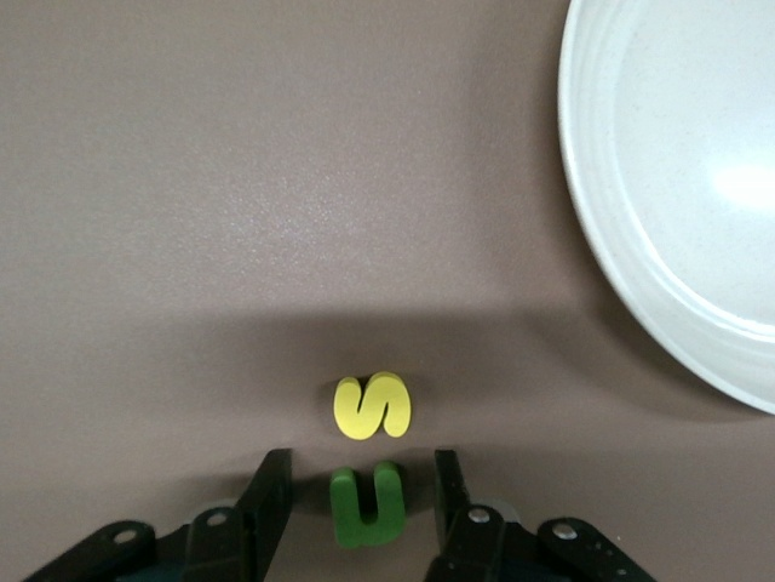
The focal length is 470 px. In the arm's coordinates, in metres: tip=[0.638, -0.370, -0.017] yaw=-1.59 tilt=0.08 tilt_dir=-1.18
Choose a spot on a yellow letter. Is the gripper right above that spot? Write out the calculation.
Yellow letter: at (359, 417)
Where the gripper would land: (361, 473)
Offset right in the picture ≈ 0.000 m
Offset up in the picture ≈ 0.025 m
Picture right, in the arm's axes = (cos(yaw), sin(yaw)) = (cos(-1.59), sin(-1.59)) = (-0.019, -1.000)
Picture up, in the arm's axes = (-sin(yaw), cos(yaw)) = (1.000, -0.019)
Move = offset right * picture right + offset up * picture up = 0.000 * (-0.019, -1.000) + 0.025 * (1.000, -0.019) = (0.025, 0.000) m
New position = tip + move = (0.638, -0.370) + (0.025, 0.000) = (0.663, -0.370) m
Length of the move = sqrt(0.025^2 + 0.000^2) = 0.025 m
Lined up (within 0.02 m)? 0.025 >= 0.02, so no
